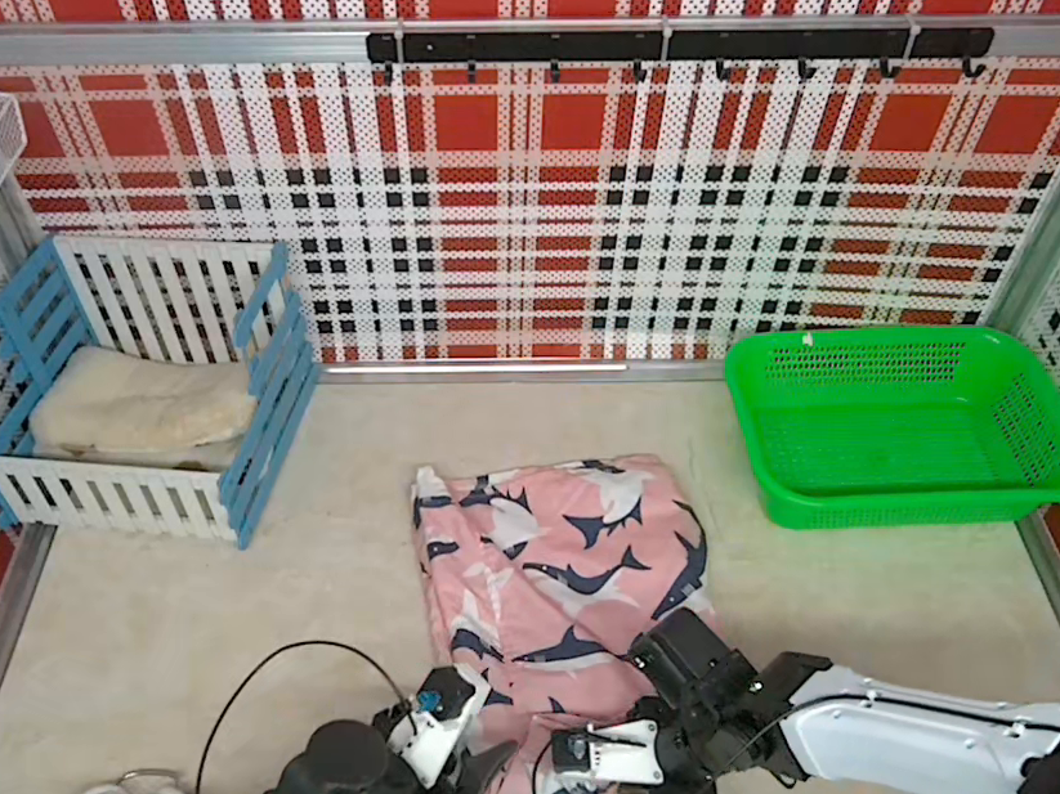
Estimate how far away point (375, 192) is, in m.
1.090
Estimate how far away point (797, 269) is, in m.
1.182
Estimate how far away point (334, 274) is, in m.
1.187
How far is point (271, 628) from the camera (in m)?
1.006
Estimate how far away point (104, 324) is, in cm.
119.9
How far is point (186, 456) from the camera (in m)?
1.102
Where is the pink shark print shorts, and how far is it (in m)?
(542, 583), 1.032 m
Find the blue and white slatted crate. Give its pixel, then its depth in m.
(146, 381), 1.175 m
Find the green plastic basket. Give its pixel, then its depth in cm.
(871, 429), 118.3 cm
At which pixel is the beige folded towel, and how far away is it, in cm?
(98, 402), 114.0 cm
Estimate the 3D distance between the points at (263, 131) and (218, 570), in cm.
48.2
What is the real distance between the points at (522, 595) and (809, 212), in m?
0.568
